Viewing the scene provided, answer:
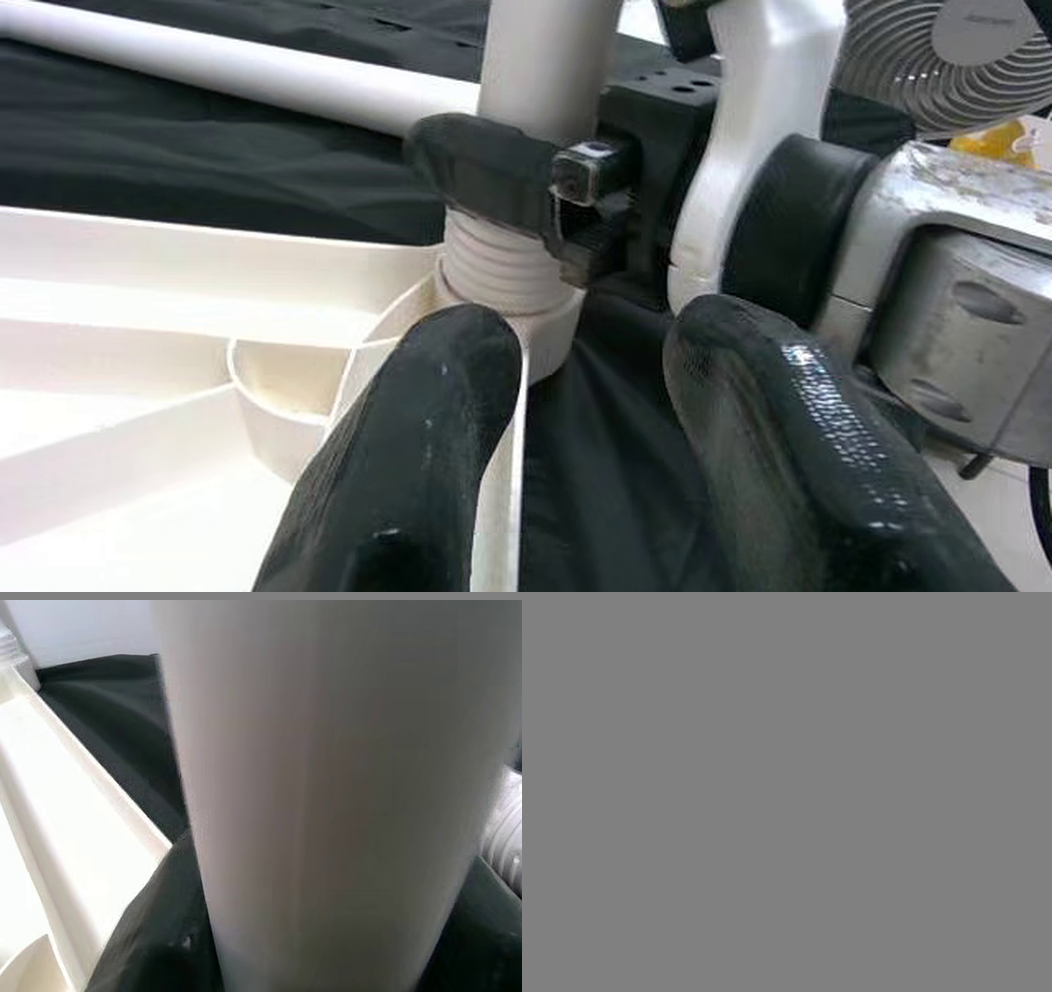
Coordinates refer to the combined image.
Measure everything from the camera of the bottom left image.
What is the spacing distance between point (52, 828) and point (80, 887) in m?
0.053

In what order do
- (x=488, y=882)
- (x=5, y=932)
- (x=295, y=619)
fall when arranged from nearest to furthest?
(x=295, y=619)
(x=488, y=882)
(x=5, y=932)

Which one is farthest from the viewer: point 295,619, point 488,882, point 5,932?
point 5,932

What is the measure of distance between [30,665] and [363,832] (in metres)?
0.457

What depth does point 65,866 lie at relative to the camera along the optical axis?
18.6 centimetres

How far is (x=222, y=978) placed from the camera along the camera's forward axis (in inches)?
2.55

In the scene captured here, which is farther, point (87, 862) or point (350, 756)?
point (87, 862)

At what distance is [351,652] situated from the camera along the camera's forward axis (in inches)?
1.55

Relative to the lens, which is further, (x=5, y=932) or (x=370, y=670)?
(x=5, y=932)

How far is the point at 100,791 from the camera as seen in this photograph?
232mm

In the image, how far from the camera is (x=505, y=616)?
0.038 m

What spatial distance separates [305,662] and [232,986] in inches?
2.03

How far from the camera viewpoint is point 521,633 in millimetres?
39

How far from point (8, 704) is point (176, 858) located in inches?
15.90

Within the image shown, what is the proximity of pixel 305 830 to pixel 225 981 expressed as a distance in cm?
3.2

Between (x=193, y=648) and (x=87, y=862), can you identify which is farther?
(x=87, y=862)

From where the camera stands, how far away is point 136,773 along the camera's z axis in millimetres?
251

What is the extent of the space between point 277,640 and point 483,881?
0.048 m

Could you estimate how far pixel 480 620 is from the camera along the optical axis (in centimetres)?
3.7

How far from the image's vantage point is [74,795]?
0.233 metres

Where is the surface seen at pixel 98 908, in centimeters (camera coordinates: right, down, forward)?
(-6.6, 4.6, 16.3)

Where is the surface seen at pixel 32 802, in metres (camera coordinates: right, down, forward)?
(-0.133, 0.004, 0.231)

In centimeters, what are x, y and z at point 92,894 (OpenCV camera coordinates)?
(-7.2, 4.2, 17.1)
